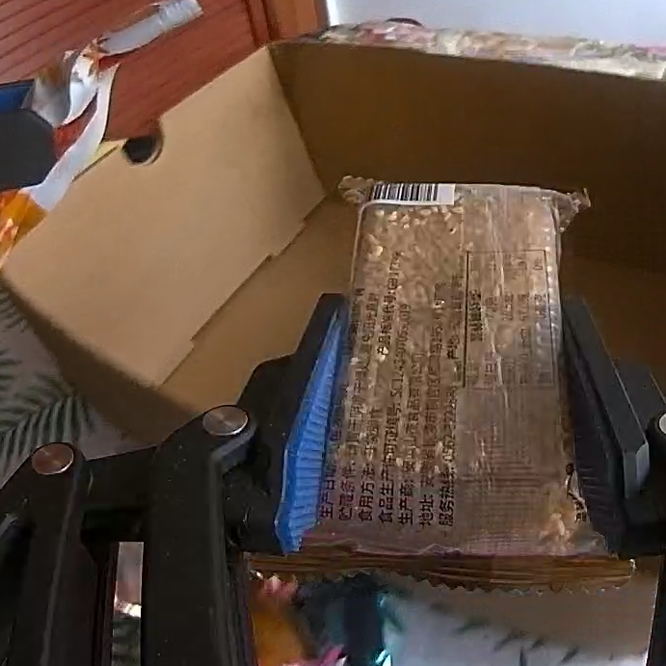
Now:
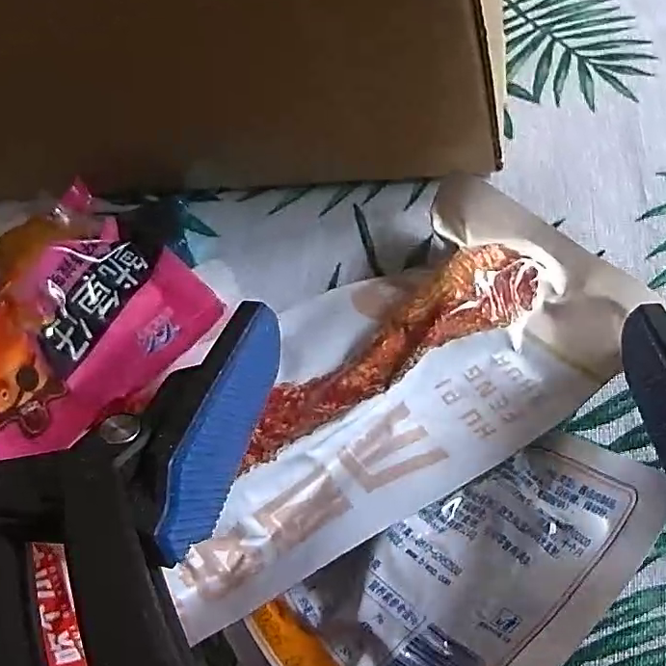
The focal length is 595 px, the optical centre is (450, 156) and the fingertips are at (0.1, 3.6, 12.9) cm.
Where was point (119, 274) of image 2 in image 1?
out of view
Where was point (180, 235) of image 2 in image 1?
[381, 639]
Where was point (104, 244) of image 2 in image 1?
[326, 664]
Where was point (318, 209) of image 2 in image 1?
[492, 643]
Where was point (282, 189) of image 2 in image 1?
[467, 613]
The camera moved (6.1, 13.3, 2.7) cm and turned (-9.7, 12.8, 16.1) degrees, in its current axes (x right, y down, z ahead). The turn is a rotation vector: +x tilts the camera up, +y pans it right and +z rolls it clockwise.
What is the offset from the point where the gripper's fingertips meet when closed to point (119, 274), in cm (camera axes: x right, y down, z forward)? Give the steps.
Same point in image 1: out of view, so can't triangulate
Depth by eye ~ 13.4 cm
Right of the camera ~ -8.5 cm
Down from the camera ~ 3.0 cm
Offset = (right, down, depth) - fingertips = (-8.5, 3.0, 13.4) - (0.1, 3.6, 12.9) = (-8.6, -0.6, 0.5) cm
Is that point where the fingertips would close? no
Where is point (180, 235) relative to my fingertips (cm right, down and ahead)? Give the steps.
Same point in image 1: (381, 639)
Lens distortion: too large to triangulate
Depth by eye ~ 16.0 cm
Right of the camera ~ -7.9 cm
Down from the camera ~ 2.3 cm
Offset = (right, down, depth) - fingertips = (-7.9, 2.3, 16.0) - (0.1, 3.6, 12.9) = (-8.0, -1.3, 3.1) cm
Is that point where the fingertips would close? no
